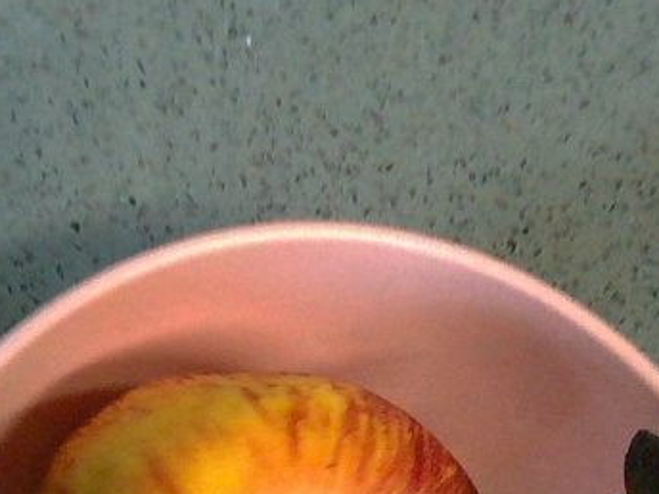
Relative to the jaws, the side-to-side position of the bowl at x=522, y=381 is 1.5 in right.
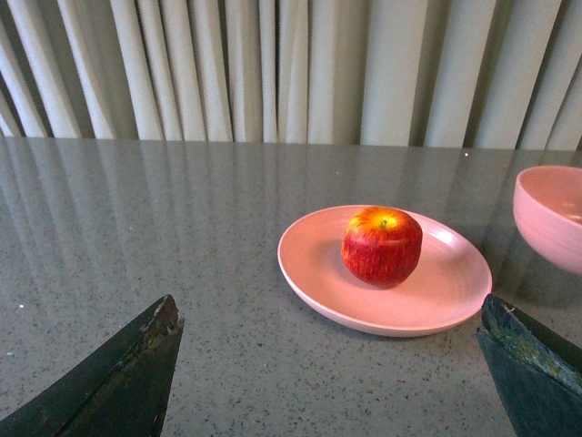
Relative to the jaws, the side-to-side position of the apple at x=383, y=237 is 2.7 in right.
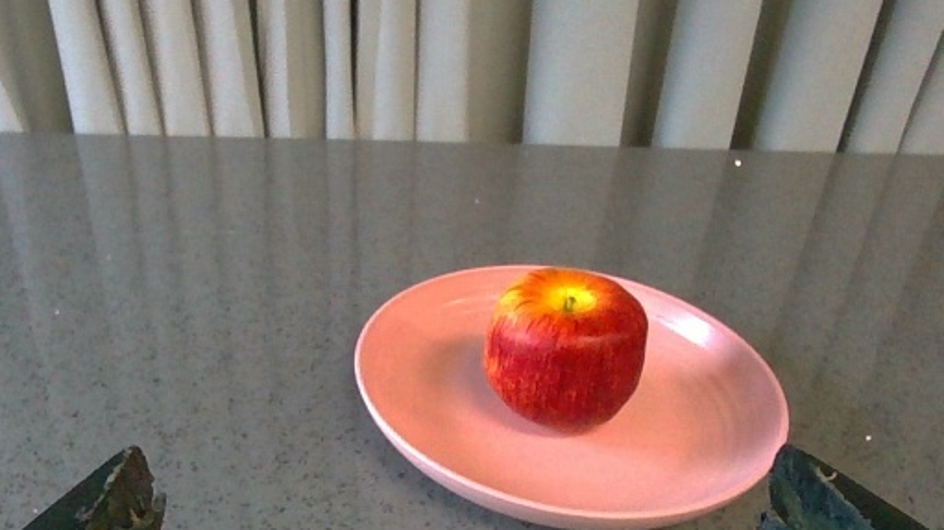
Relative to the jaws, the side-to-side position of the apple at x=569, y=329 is 2.7 in right.
